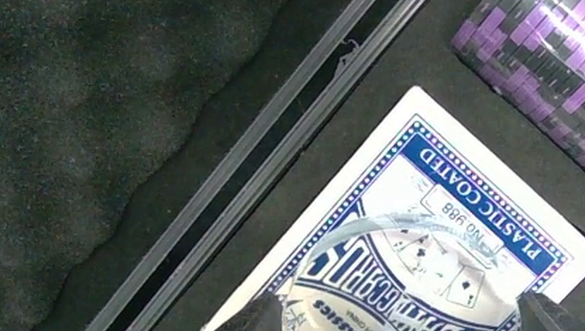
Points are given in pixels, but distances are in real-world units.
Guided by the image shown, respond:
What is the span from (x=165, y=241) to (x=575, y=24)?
0.387 ft

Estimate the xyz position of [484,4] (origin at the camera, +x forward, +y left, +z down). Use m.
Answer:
(0.136, -0.043, -0.036)

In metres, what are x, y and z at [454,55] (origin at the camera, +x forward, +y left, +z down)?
(0.154, -0.041, -0.028)

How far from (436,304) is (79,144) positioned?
0.10 meters

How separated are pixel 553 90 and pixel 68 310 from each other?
0.481ft

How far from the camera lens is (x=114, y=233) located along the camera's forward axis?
18.4cm

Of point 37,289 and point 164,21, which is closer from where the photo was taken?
point 164,21

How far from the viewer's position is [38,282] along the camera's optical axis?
0.611ft

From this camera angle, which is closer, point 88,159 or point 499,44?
point 499,44

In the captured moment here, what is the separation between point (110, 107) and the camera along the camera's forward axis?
168mm

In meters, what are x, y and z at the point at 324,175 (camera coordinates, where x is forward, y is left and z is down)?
(0.166, -0.009, 0.003)

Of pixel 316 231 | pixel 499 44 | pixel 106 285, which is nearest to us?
pixel 499 44

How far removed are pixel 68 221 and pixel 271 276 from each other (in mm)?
58

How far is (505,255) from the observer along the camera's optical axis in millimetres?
148

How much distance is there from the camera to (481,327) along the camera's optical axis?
0.15 meters

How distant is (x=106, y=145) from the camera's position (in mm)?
172

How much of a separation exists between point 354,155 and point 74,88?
70 mm

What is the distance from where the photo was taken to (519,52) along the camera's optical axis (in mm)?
137

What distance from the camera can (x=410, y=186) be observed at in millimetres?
153

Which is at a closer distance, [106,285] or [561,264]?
[561,264]

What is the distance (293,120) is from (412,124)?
0.103 feet

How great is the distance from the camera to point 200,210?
0.560 feet

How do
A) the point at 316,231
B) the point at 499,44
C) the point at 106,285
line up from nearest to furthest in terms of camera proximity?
1. the point at 499,44
2. the point at 316,231
3. the point at 106,285
